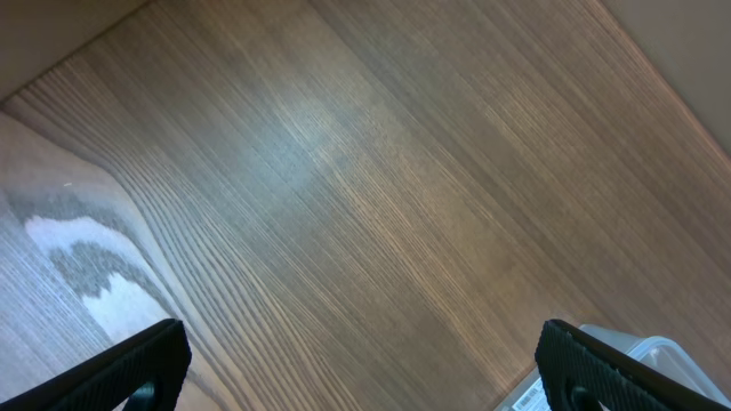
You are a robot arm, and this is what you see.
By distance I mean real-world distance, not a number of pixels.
Going straight from the spot at pixel (506, 96) to the spot at pixel (139, 177) covers 40.5 centimetres.
The spot at pixel (137, 37) and the spot at pixel (361, 54) sit about 24.0 centimetres from each other.
From the viewpoint of this photo, the spot at pixel (538, 168) is 41.3 centimetres away.
From where the picture was taken, the spot at pixel (361, 54) is about 41.0 centimetres away.
The spot at pixel (506, 96) lies at roughly 41.8 centimetres from the camera.
The estimated depth of the spot at pixel (291, 267) from the camera is 38.4 centimetres.
Relative to the camera, the spot at pixel (137, 37) sits at a depth of 39.2 centimetres.
Between the spot at pixel (676, 355) and the spot at pixel (139, 177), the one that lies farther from the camera is the spot at pixel (139, 177).
